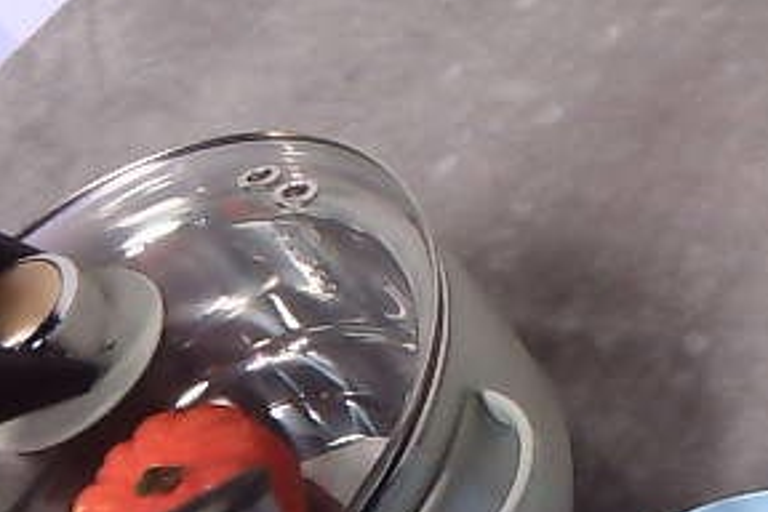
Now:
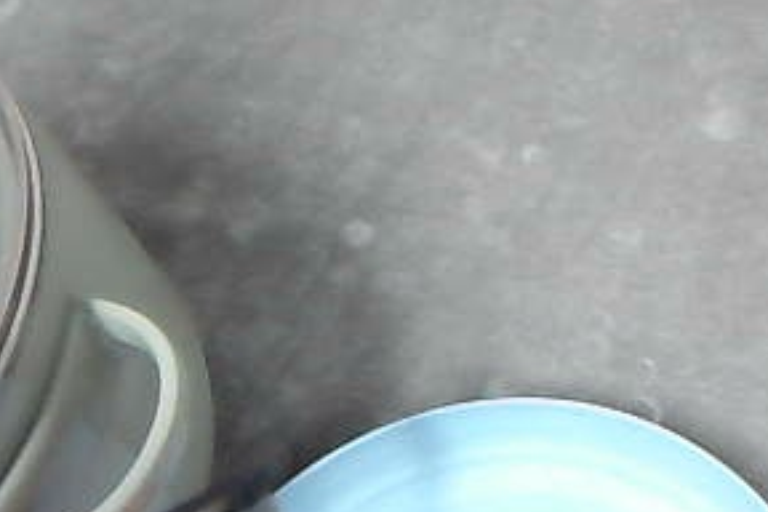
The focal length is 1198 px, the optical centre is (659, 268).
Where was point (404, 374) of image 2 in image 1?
[726, 465]
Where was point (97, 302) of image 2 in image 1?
[485, 391]
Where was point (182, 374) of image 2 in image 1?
[538, 447]
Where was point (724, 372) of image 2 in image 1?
out of view
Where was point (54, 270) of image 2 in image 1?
[455, 365]
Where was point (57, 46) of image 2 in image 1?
[480, 192]
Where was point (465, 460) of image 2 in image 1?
out of view
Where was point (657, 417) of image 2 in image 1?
out of view
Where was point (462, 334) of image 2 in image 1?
out of view
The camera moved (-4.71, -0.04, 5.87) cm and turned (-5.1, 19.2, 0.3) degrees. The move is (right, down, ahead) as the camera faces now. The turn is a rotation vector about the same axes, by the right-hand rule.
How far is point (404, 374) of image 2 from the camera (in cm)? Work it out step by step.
In image 1: (726, 465)
Lens distortion: small
Without the rotation = (726, 465) rotated by (5.1, -19.2, -0.3) degrees = (318, 362)
Shift in x = 318 - 404 = -86 px
Pixels from centre = 318 - 659 = -341 px
Depth = (focal length * move right - pixels from centre * move ahead) / shift = (1198 * (-4.71) - (-341) * 5.87) / (-86) = (-5642.58 - (-2001.67)) / (-86) = -3640.91 / (-86) = 42.3 cm
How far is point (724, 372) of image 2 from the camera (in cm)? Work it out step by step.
In image 1: out of view, so can't triangulate
Estimated depth ~ 40.9 cm
